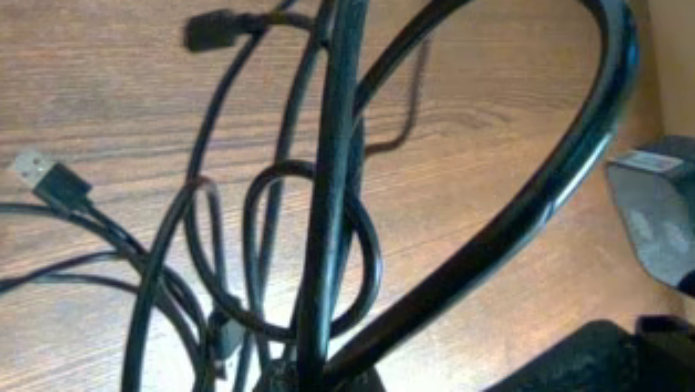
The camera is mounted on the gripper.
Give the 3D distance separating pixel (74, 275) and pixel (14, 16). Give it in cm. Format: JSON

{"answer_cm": 11.7}

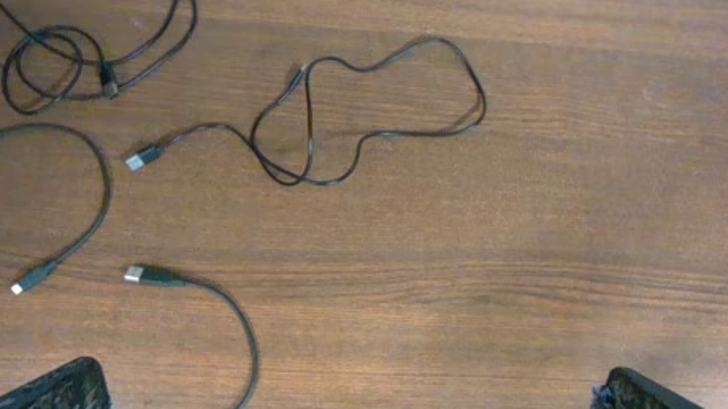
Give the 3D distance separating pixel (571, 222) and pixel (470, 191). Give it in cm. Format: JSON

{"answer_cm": 10.3}

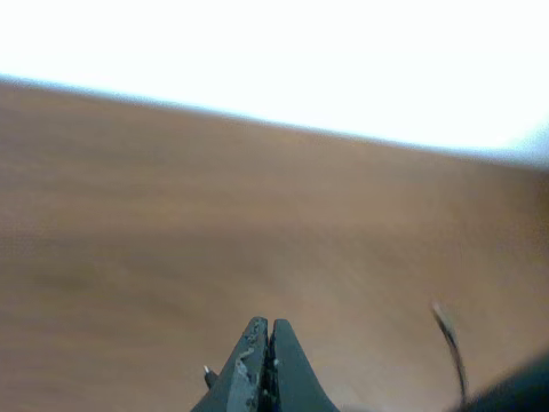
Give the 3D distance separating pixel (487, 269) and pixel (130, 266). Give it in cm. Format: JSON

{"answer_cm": 46.3}

